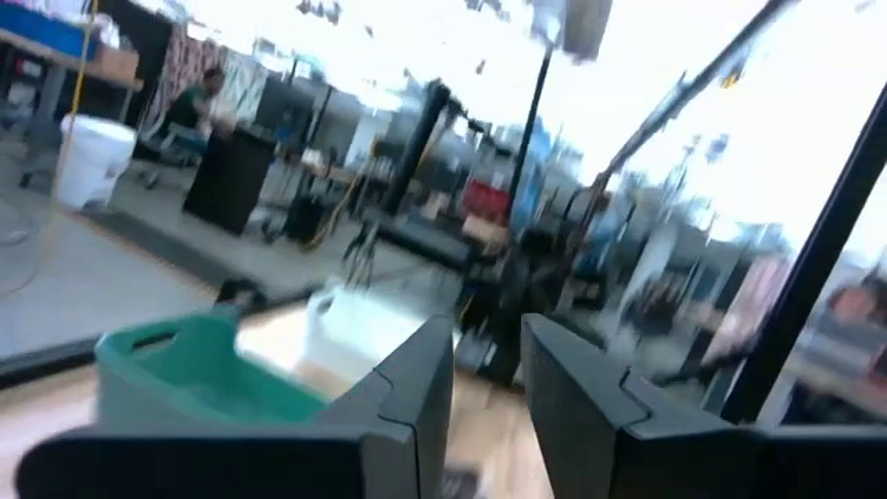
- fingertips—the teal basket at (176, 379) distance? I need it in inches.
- approx. 16.1 in
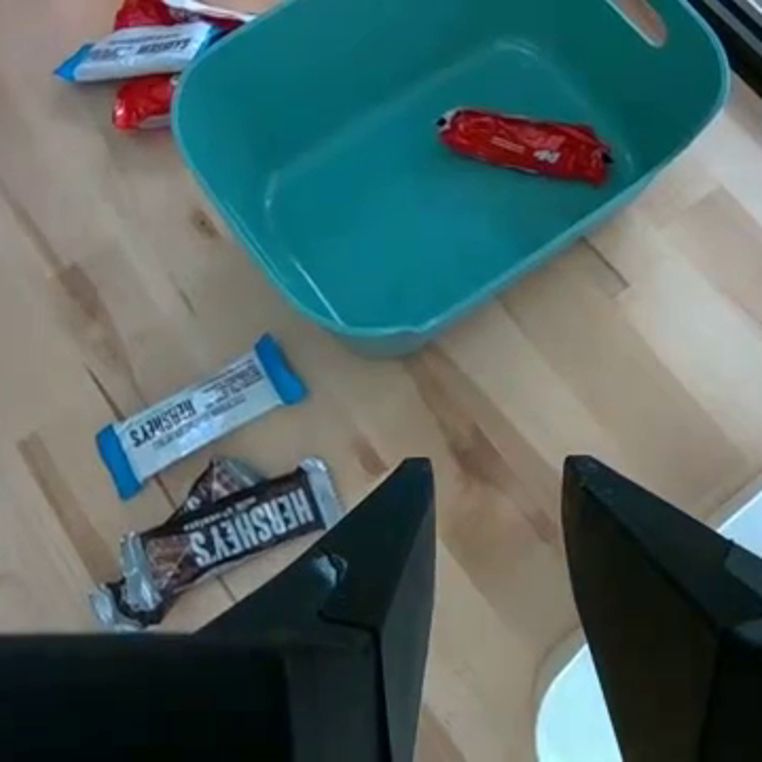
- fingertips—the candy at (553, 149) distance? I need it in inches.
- approx. 10.2 in
